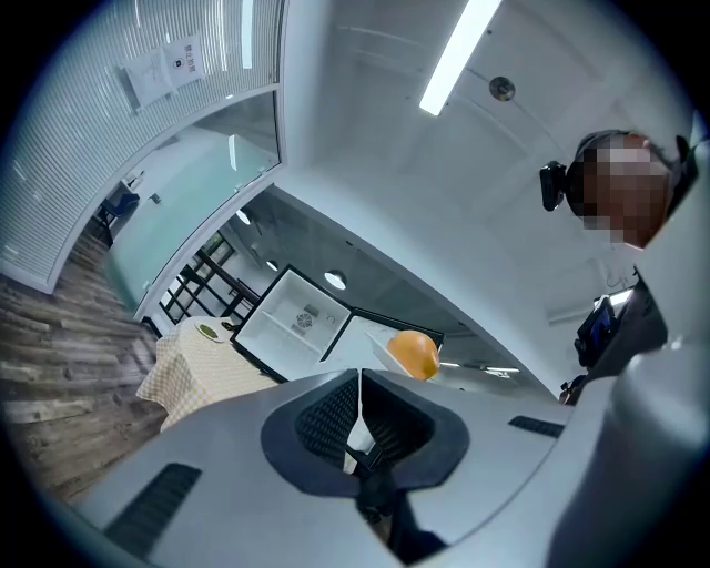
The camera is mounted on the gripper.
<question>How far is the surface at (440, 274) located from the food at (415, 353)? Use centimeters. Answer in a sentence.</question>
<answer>The distance of the surface at (440, 274) from the food at (415, 353) is about 198.2 cm.</answer>
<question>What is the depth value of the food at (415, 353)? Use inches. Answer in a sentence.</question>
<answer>From where the picture was taken, the food at (415, 353) is about 8.7 in away.</answer>
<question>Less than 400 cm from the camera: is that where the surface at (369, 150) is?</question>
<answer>yes</answer>
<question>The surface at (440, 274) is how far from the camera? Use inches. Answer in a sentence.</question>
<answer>The camera sees the surface at (440, 274) at a depth of 76.5 in.</answer>
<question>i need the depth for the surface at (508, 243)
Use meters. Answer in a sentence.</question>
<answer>Looking through the camera, the surface at (508, 243) is about 2.112 m away.</answer>
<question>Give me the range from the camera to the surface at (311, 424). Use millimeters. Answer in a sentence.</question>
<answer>Looking through the camera, the surface at (311, 424) is about 60 mm away.</answer>
